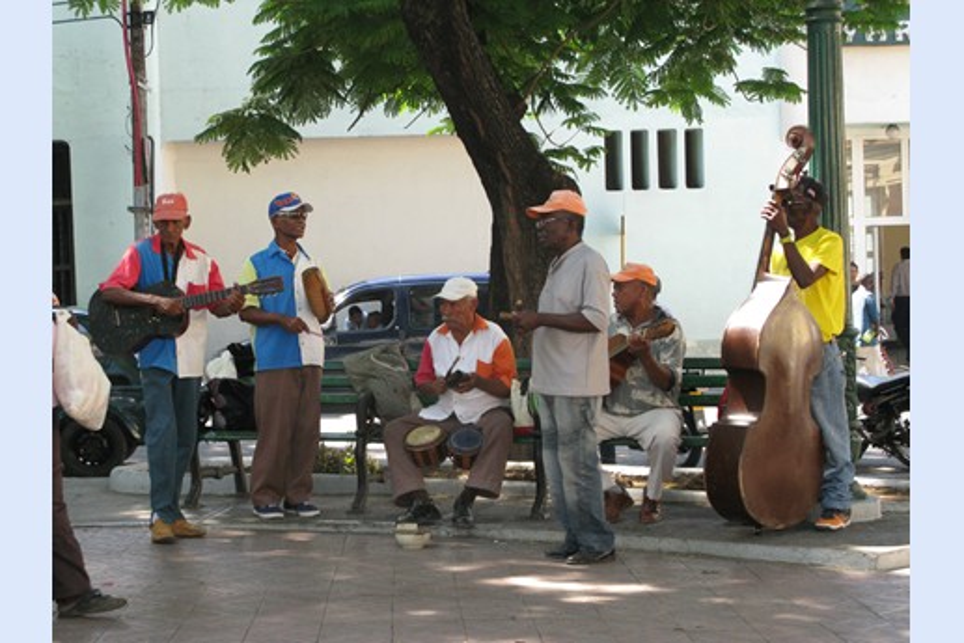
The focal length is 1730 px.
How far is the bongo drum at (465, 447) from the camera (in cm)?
982.8
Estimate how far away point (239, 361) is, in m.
11.711
